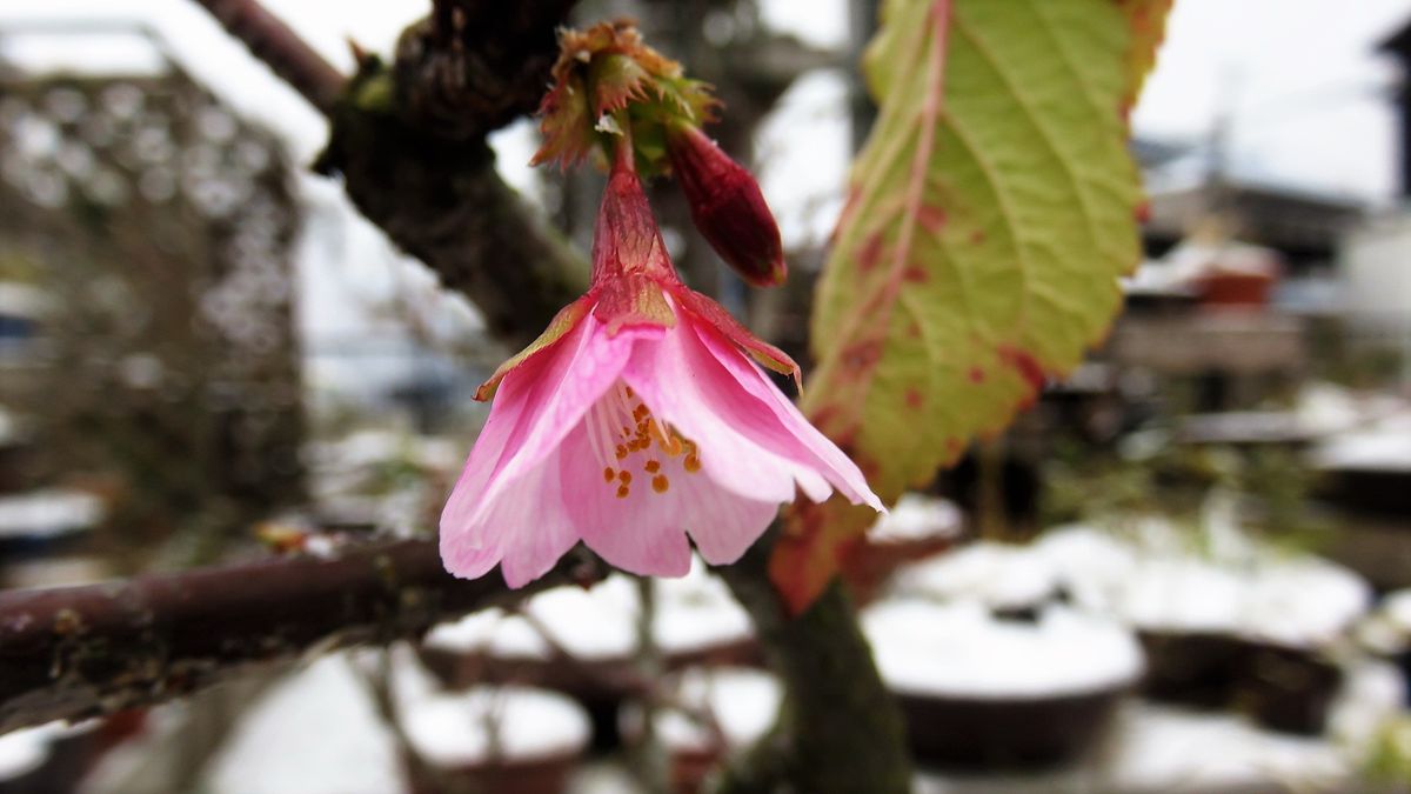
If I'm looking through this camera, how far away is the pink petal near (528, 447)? 6.0cm
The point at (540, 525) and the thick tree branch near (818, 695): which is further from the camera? The thick tree branch near (818, 695)
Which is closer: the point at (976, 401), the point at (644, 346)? The point at (644, 346)
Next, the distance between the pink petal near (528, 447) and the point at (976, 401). 4.8cm
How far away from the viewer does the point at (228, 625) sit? 7.1cm
